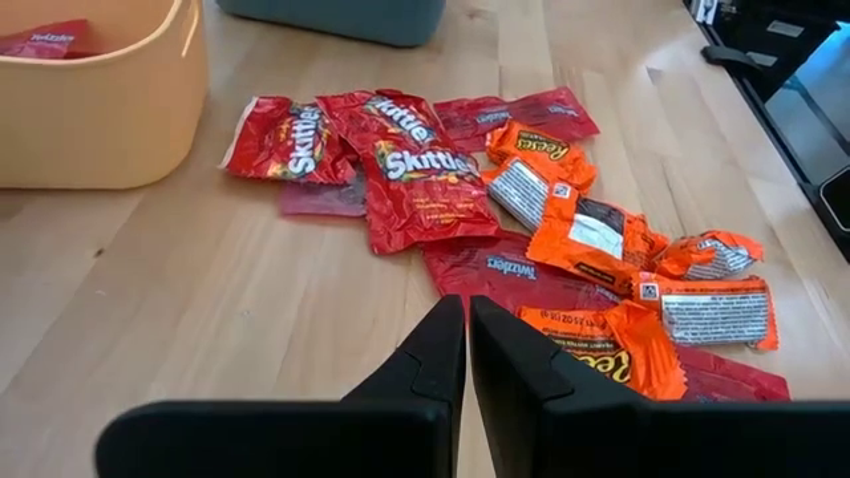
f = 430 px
**Question:** After rotating the image 180 degrees, is the pale pink-mauve packet at column 328, row 199 on the right or left of the red packet at column 547, row 110?
**Answer:** Right.

**Question:** Would turning the camera to the left make the orange bin at column 98, row 112 drift toward the edge of the frame?
**Answer:** No.

